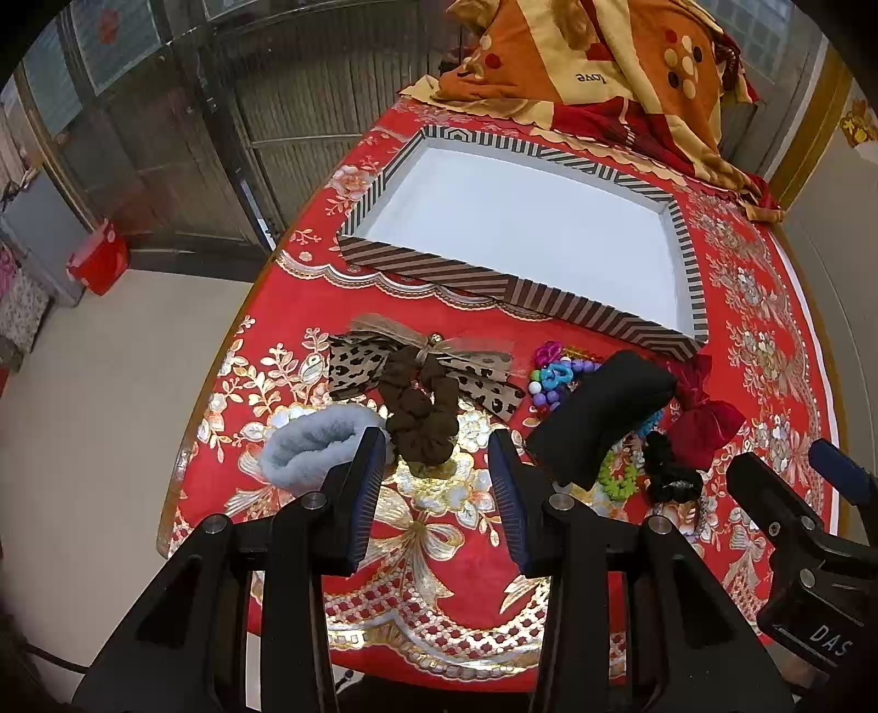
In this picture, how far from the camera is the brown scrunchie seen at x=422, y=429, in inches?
7.8 in
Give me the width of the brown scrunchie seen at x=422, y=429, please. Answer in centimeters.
4.7 cm
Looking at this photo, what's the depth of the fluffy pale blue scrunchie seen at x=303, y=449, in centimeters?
18.7 cm
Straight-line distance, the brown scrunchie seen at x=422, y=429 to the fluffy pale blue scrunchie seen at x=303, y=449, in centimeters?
7.3 cm
